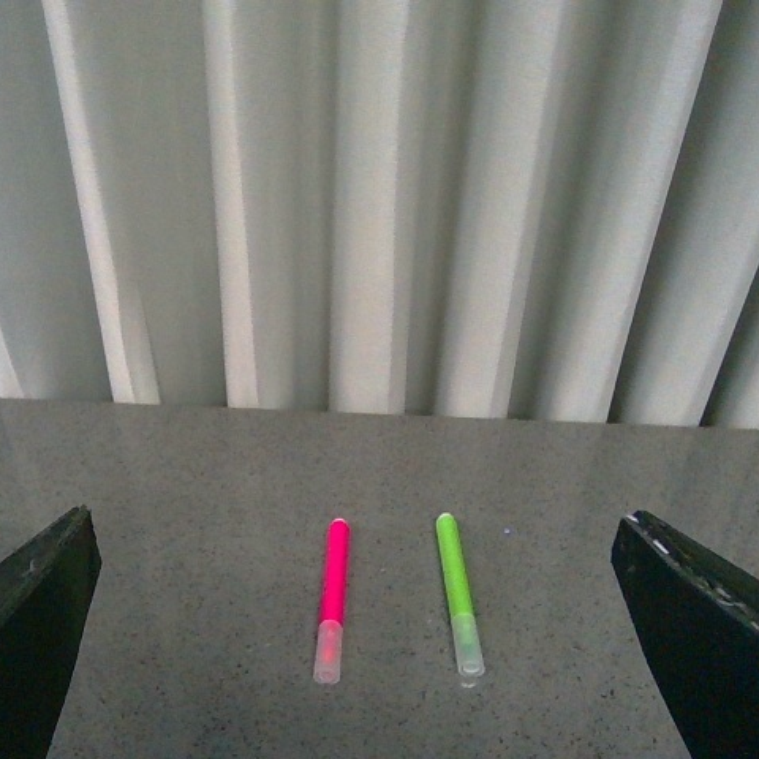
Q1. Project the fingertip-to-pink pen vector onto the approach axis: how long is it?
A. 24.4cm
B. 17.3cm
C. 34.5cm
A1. A

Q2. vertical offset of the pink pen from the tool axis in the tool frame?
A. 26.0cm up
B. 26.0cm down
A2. B

